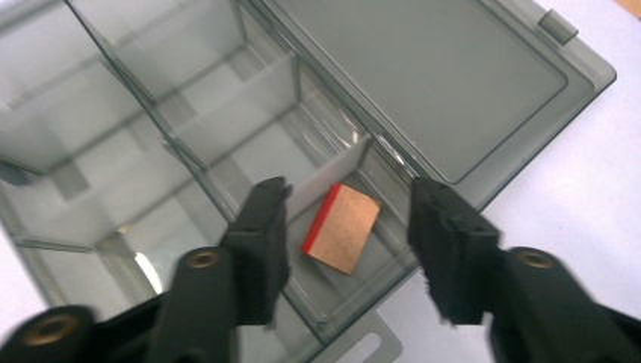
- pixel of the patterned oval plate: No patterned oval plate in this image.
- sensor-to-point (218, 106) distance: 0.133 m.
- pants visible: No.
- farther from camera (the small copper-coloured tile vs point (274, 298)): The small copper-coloured tile.
